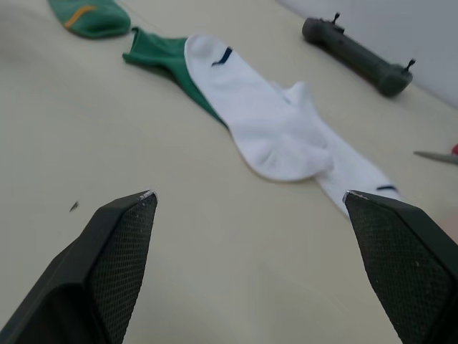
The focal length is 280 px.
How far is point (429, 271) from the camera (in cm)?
6.0
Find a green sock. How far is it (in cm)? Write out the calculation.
Location: (88, 18)
Opposite edges: (58, 18), (129, 18)
Size in the image = 129 - 58 = 71 px
Real size ~ 7.3 cm
Depth = focal length * real size / size in the image = 280 * 7.3 / 71 = 28.8 cm
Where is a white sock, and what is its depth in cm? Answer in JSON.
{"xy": [277, 140], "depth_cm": 25.8}
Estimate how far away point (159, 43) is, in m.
0.305
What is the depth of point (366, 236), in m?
0.087
